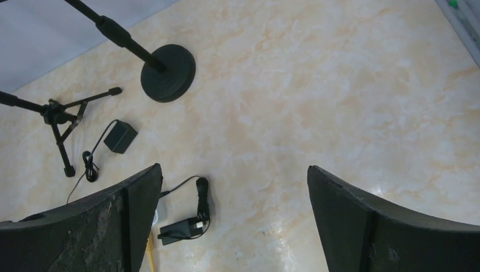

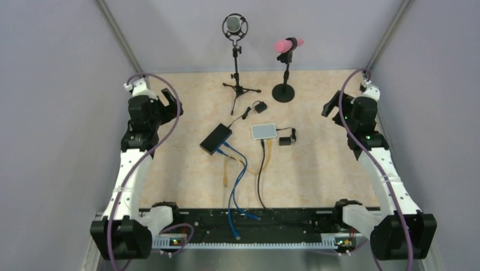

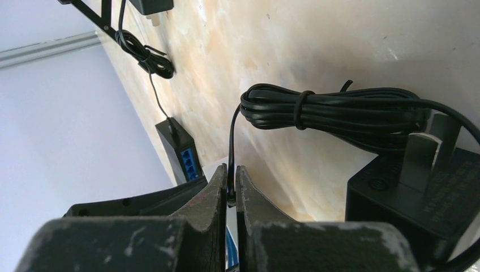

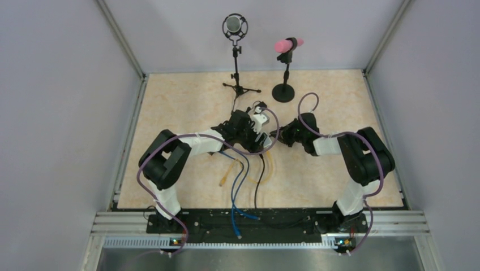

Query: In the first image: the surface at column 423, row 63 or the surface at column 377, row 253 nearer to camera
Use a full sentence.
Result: Measured from the camera, the closer of the surface at column 423, row 63 and the surface at column 377, row 253 is the surface at column 377, row 253.
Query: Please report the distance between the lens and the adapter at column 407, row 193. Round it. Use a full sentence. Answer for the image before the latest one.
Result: Relative to the camera, the adapter at column 407, row 193 sits at a depth of 6 cm.
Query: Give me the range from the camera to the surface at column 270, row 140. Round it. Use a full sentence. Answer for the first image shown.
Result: The estimated depth of the surface at column 270, row 140 from the camera is 36 cm.
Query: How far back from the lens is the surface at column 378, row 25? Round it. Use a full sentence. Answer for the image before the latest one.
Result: The picture puts the surface at column 378, row 25 at a depth of 7 cm.
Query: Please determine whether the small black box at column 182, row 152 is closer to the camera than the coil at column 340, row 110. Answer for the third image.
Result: no
